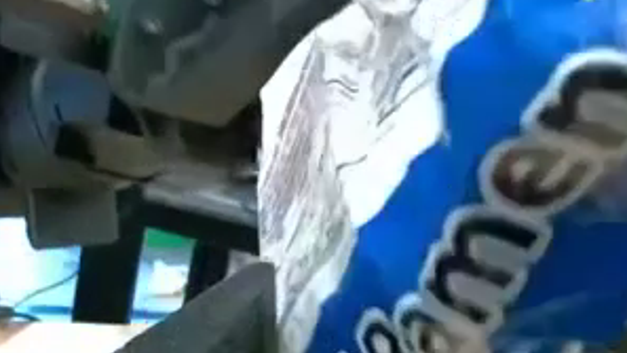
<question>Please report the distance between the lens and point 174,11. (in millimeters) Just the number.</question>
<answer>179</answer>
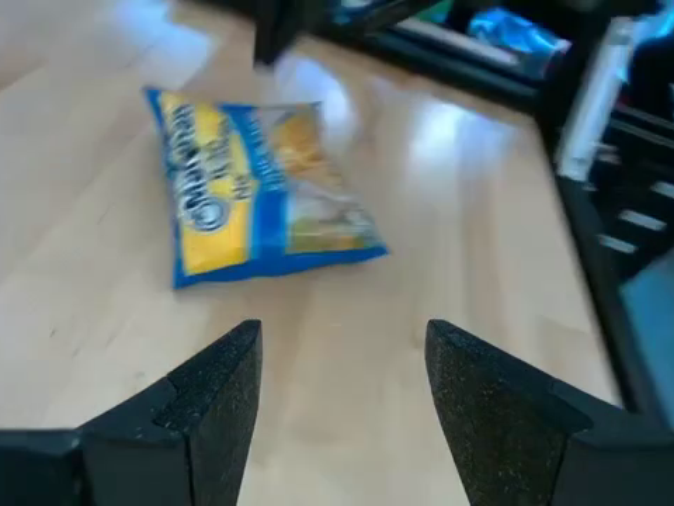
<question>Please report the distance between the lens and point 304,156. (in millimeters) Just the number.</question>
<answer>276</answer>
